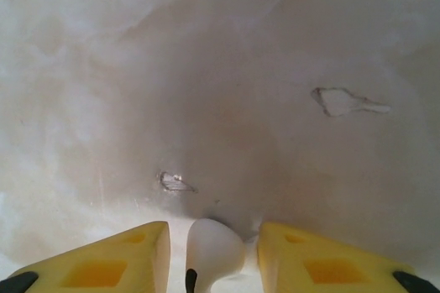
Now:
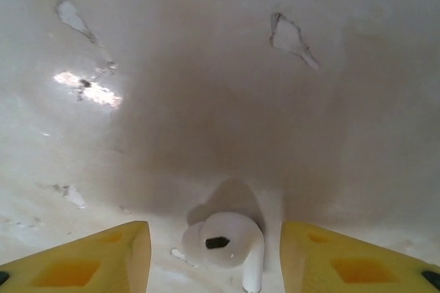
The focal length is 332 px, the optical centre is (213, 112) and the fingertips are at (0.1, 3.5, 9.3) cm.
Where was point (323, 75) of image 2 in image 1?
[400, 110]
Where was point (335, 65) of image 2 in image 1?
[407, 96]
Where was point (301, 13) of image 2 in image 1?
[336, 76]
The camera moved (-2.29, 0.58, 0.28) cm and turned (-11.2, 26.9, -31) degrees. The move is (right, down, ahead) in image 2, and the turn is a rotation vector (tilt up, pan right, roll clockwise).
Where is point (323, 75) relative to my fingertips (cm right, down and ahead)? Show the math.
Same point in image 1: (400, 110)
Lens distortion: small
Without the rotation = (400, 110) rotated by (11.2, -26.9, 31) degrees = (228, 97)
Disparity in x = 228 - 323 = -95 px
Pixels from centre = 228 - 213 = 15 px
Depth = (focal length * move right - pixels from centre * move ahead) / disparity = (332 * (-2.29) - 15 * 0.28) / (-95) = (-760.28 - 4.2) / (-95) = -764.48 / (-95) = 8.0 cm
Right of the camera = (x - centre x) * depth / focal length = (323 - 213) * 8.0 / 332 = 2.7 cm
Down from the camera = (y - centre y) * depth / focal length = (75 - 112) * 8.0 / 332 = -0.9 cm
Offset = (right, down, depth) - fingertips = (2.7, -0.9, 8.0) - (0.1, 3.5, 9.3) = (2.6, -4.4, -1.3) cm
Between the fingers? no
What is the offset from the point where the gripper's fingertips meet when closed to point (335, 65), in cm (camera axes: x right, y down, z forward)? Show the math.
Same point in image 1: (407, 96)
Lens distortion: small
Without the rotation = (407, 96) rotated by (11.2, -26.9, 31) degrees = (239, 90)
Disparity in x = 239 - 335 = -96 px
Pixels from centre = 239 - 213 = 26 px
Depth = (focal length * move right - pixels from centre * move ahead) / disparity = (332 * (-2.29) - 26 * 0.28) / (-96) = (-760.28 - 7.28) / (-96) = -767.56 / (-96) = 8.0 cm
Right of the camera = (x - centre x) * depth / focal length = (335 - 213) * 8.0 / 332 = 2.9 cm
Down from the camera = (y - centre y) * depth / focal length = (65 - 112) * 8.0 / 332 = -1.1 cm
Offset = (right, down, depth) - fingertips = (2.9, -1.1, 8.0) - (0.1, 3.5, 9.3) = (2.8, -4.6, -1.3) cm
Between the fingers? no
